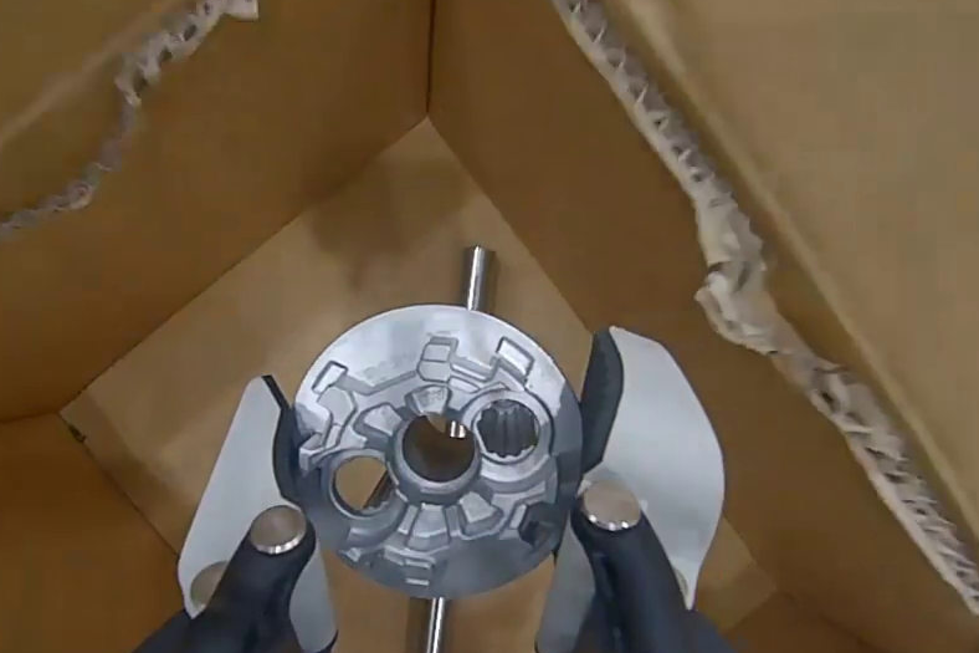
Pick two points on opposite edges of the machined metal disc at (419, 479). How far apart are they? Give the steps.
True span ~ 6.1 cm
Edge pixels: (364, 574), (511, 324)
Span in the image = sqrt((511 - 364)**2 + (574 - 324)**2) = 290 px
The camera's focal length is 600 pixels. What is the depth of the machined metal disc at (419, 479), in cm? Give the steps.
Depth = focal length * true span / span in the image = 600 * 6.1 / 290 = 12.6 cm
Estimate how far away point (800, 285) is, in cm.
13.5
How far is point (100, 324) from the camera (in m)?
0.22
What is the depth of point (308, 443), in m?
0.12
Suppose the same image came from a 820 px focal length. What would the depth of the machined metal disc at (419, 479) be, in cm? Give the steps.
Depth = focal length * true span / span in the image = 820 * 6.1 / 290 = 17.2 cm
